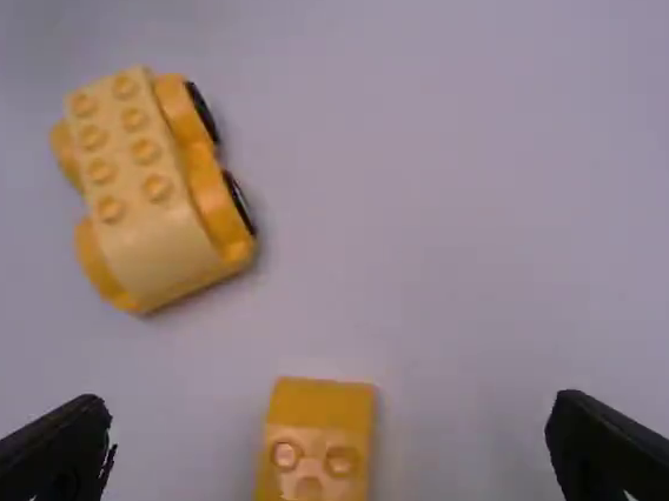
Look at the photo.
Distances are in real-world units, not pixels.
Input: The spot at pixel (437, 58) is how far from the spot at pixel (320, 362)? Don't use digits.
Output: Fifteen centimetres.
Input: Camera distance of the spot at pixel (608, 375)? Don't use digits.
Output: Fifteen centimetres.
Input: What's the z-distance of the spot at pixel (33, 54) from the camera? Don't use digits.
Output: Twenty-four centimetres.
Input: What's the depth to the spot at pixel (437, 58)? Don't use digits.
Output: Twenty-one centimetres.
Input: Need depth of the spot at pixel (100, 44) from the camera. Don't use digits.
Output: Twenty-four centimetres.
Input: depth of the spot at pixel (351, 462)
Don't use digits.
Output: Thirteen centimetres.
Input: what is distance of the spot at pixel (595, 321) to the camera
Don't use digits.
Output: Sixteen centimetres.
